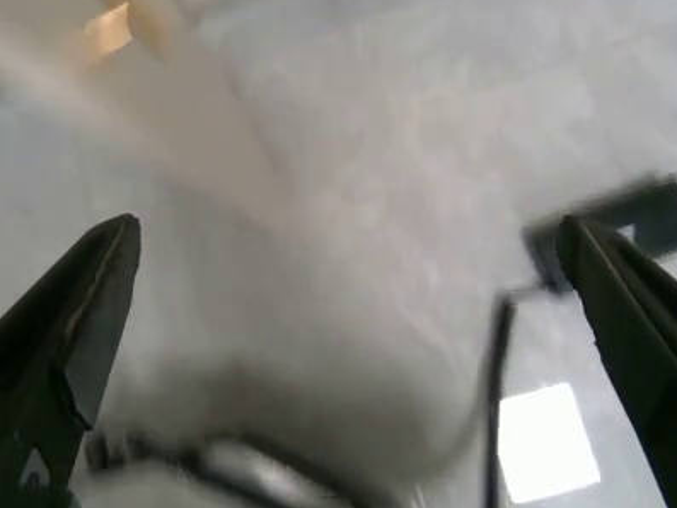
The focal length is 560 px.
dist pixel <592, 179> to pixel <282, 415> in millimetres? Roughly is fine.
575 mm.
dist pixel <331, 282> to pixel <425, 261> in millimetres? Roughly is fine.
143 mm.
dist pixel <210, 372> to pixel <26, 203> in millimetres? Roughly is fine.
446 mm.
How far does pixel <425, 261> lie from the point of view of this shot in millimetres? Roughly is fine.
842 mm.
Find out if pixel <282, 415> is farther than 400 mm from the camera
Yes.
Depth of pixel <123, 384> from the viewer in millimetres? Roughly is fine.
864 mm.
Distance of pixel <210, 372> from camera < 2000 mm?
Yes.
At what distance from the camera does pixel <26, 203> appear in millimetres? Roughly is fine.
942 mm.
